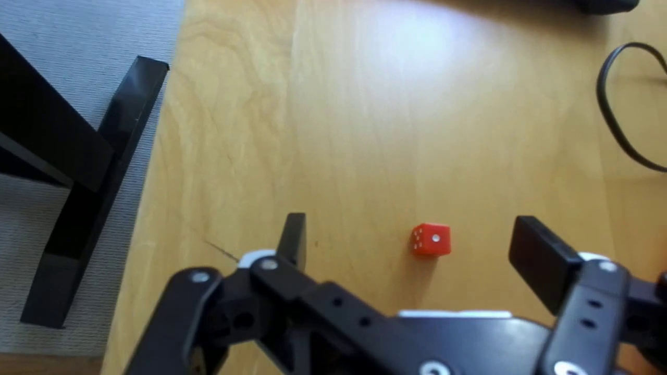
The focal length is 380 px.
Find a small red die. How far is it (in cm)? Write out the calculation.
Location: (429, 237)
Edge pixels: (411, 238), (450, 240)
Size in the image = sqrt((450 - 411)^2 + (240 - 238)^2) = 39 px
Physical size: about 2.0 cm
Depth = focal length * physical size / size in the image = 380 * 2.0 / 39 = 19.5 cm
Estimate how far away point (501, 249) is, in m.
0.217
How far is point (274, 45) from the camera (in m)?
0.231
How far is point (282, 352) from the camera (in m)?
0.107
